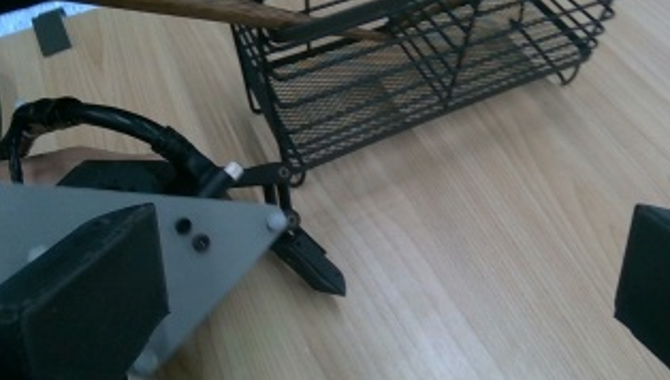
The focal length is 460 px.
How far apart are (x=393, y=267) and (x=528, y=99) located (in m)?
0.154

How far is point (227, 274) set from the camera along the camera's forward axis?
135 millimetres

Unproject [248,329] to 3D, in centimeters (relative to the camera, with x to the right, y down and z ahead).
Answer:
(-4.3, 7.1, 23.5)

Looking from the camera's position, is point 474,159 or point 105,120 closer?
point 105,120

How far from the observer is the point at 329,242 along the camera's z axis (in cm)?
25.8

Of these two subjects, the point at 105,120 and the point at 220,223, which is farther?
the point at 105,120

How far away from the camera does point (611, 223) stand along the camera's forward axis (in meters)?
0.258

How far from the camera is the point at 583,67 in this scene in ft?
1.059

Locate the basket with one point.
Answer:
(427, 43)

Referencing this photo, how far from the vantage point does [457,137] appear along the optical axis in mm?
293

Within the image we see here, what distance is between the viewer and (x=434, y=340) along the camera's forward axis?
0.228m

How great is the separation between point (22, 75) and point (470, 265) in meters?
0.328

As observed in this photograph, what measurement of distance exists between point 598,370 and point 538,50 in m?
0.209

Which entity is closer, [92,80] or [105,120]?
[105,120]

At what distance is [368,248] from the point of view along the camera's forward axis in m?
0.255

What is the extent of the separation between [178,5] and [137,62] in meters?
0.233

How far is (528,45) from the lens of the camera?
0.319 m

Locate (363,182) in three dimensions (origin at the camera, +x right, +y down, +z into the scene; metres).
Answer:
(0.018, -0.004, 0.278)
